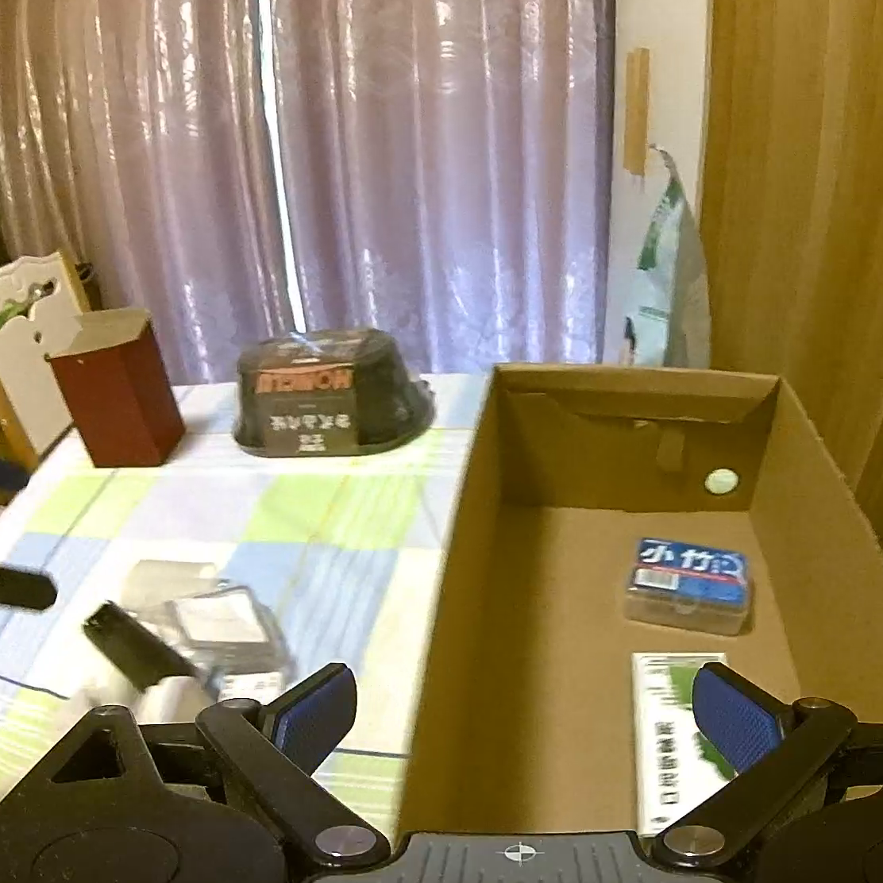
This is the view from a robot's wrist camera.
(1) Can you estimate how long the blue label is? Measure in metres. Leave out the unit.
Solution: 0.076
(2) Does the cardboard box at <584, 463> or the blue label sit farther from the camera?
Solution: cardboard box
